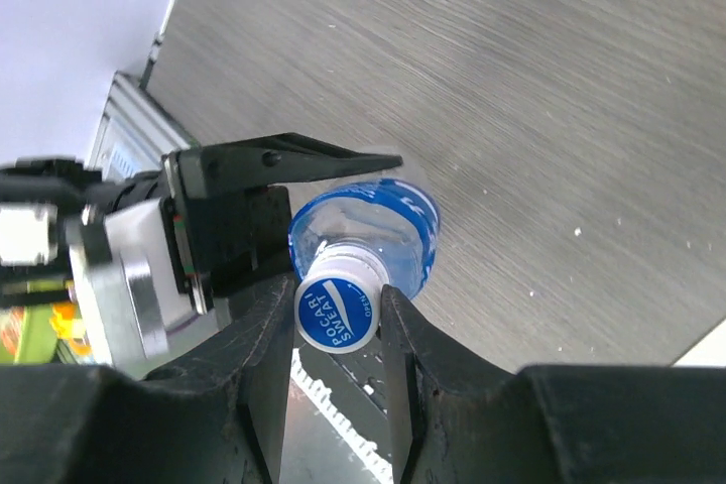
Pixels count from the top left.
Measured sideways from the fingers, the position of the bottle seen at (366,227) is 11 mm right.
Seen from the camera, the blue label seen at (336,312) lies at a depth of 139 mm.
Moving straight along its axis, the tool tip reaches the level of the bottle seen at (366,227) after 39 mm.
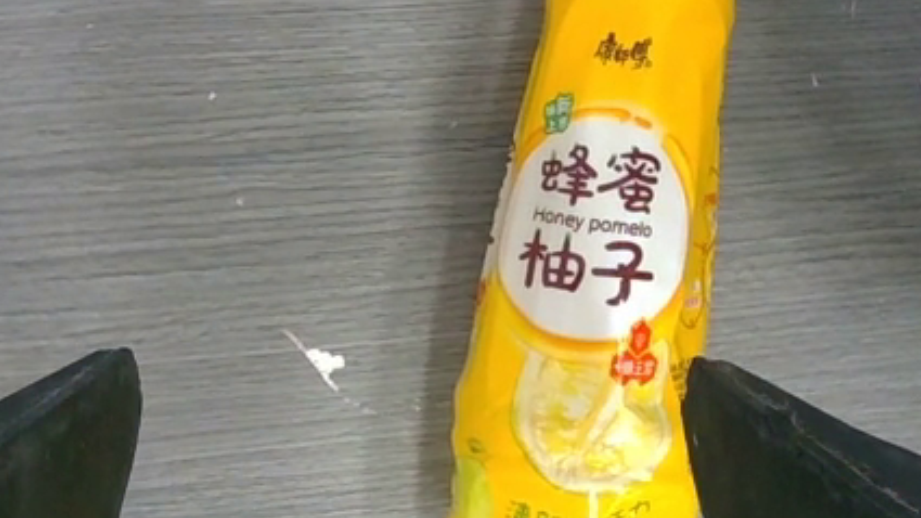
Measured sideways from the fingers, the position of the bottle seen at (575,506) is 39 mm right.
Seen from the camera, the bottle seen at (575,506) lies at a depth of 225 mm.
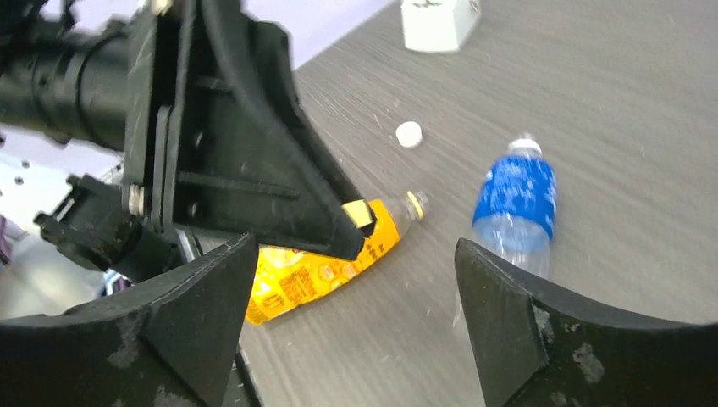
Measured sideways from the fingers, the position of the yellow bottle is 57 mm left.
Seen from the camera, the yellow bottle lies at a depth of 348 mm.
